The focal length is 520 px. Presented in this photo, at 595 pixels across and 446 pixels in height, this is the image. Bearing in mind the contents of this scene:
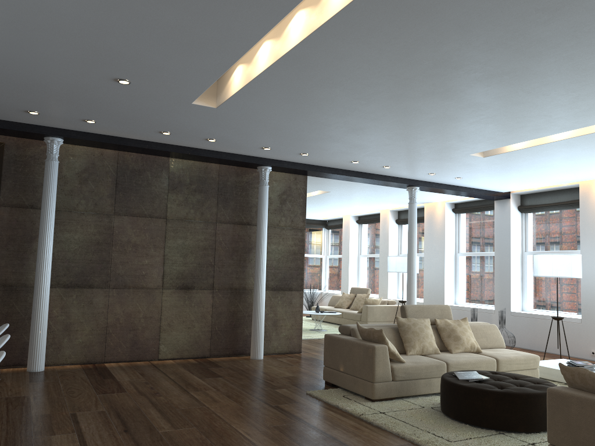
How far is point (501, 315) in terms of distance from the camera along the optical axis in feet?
31.1

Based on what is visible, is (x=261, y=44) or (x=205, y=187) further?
(x=205, y=187)

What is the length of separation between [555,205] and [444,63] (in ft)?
21.8

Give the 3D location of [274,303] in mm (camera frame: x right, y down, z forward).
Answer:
(-362, 1271, 8135)

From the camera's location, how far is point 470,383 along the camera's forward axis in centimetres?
473

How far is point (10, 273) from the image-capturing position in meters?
6.45

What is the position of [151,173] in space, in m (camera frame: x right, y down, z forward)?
(-2.09, -0.71, 7.36)

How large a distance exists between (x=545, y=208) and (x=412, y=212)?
2.72 m

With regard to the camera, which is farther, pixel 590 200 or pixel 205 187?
pixel 590 200

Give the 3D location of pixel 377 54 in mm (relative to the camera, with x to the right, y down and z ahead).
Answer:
(612, -1292, 3944)

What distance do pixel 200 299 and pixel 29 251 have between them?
7.72 ft

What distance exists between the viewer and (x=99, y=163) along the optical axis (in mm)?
7035

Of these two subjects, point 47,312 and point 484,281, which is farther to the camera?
point 484,281

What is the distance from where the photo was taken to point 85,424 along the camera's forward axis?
426 centimetres

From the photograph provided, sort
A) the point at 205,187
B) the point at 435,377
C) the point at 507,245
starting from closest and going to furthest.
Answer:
the point at 435,377 < the point at 205,187 < the point at 507,245

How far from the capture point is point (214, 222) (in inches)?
305

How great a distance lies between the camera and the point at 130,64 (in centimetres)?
430

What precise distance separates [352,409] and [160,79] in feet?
11.7

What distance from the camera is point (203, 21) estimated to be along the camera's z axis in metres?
3.51

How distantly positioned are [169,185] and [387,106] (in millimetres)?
3648

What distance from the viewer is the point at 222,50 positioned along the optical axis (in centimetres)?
397

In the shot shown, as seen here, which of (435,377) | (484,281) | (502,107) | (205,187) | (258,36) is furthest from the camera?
(484,281)

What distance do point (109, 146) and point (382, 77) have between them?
4.06 m
